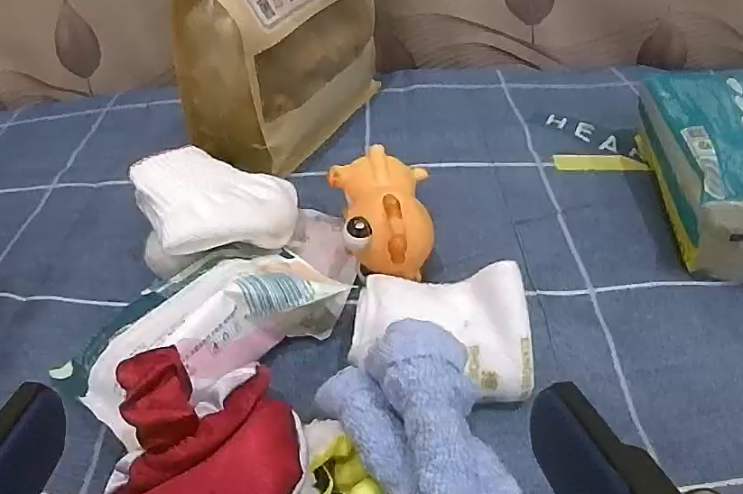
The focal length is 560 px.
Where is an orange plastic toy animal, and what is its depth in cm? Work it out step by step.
Position in the image: (387, 214)
Edges: (347, 231), (422, 204)
Size in pixels = √((422 - 347)² + (231 - 204)²) = 80 px
Physical size ≈ 4.1 cm
Depth = focal length × physical size / size in pixels = 560 × 4.1 / 80 = 28.7 cm
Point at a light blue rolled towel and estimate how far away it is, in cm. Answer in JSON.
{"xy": [446, 480], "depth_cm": 15.6}
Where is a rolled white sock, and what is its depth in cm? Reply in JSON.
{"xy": [211, 209], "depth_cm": 27.5}
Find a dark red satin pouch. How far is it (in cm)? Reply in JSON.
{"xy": [202, 489], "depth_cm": 14.9}
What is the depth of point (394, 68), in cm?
51.1
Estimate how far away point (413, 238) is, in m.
0.27
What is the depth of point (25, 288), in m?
0.33
